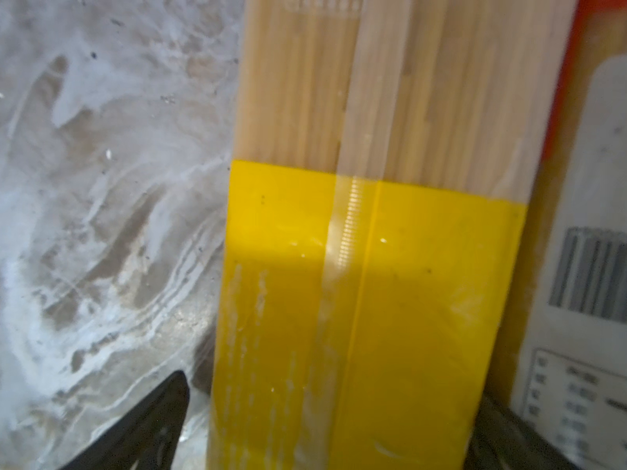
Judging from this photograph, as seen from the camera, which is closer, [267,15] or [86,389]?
[267,15]

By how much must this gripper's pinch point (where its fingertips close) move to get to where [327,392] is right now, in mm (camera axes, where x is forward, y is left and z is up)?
(-27, -3, 12)

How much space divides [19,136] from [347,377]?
130 millimetres

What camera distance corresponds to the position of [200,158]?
0.089m

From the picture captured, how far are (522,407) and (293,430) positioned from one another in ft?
0.201

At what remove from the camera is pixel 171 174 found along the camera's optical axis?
91 mm

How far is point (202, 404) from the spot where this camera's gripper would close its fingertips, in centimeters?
4.5

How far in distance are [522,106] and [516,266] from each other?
0.038 metres

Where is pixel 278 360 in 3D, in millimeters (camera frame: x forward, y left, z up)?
(70, 9, -31)

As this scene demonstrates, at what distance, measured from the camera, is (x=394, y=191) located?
61 millimetres

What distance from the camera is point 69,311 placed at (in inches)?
3.95

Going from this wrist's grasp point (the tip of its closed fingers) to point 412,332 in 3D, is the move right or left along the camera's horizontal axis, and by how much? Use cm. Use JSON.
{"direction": "right", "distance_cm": 2.3}

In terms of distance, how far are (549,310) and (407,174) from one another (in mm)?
50

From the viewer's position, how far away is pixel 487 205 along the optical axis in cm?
6.1

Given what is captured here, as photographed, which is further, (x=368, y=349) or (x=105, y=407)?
(x=105, y=407)

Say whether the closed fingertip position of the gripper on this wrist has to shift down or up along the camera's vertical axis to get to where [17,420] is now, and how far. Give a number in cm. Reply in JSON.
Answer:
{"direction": "down", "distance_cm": 2.0}

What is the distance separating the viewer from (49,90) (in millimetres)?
89

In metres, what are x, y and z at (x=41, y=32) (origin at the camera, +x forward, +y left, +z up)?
(0.087, 0.088, 0.062)

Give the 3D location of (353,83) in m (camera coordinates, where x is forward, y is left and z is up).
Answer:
(0.062, -0.009, 0.034)

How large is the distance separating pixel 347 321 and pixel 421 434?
34 millimetres

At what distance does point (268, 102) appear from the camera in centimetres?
6.7

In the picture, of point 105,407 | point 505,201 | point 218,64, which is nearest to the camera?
point 505,201

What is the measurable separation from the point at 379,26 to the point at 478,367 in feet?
0.264

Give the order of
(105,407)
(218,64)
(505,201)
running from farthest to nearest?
(105,407), (218,64), (505,201)

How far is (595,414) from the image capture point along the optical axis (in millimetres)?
65

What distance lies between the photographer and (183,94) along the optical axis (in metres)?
0.087

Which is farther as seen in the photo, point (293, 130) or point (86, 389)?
point (86, 389)
